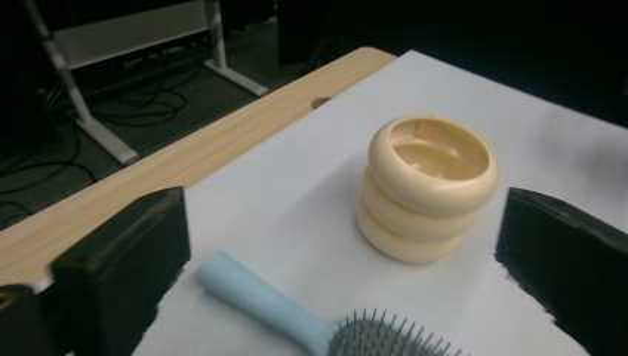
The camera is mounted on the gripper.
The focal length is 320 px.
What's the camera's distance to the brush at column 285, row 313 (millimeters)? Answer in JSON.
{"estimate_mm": 233}

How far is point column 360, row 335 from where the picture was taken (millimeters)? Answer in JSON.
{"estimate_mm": 215}

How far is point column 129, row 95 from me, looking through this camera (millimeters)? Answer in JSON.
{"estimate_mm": 1627}

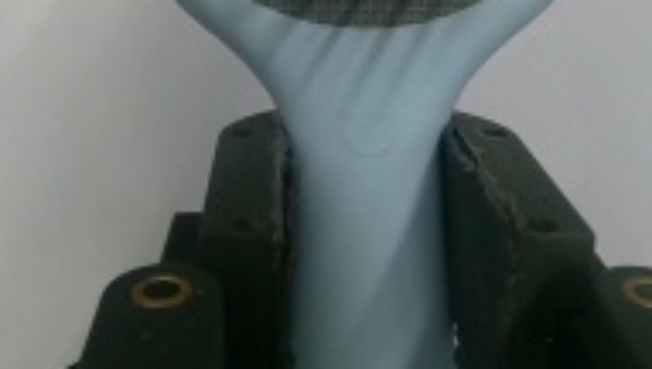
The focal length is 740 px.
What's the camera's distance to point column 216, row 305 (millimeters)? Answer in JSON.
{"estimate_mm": 68}

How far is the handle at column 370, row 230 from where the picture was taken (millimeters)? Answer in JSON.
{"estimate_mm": 89}

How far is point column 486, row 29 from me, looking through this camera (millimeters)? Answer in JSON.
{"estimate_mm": 90}

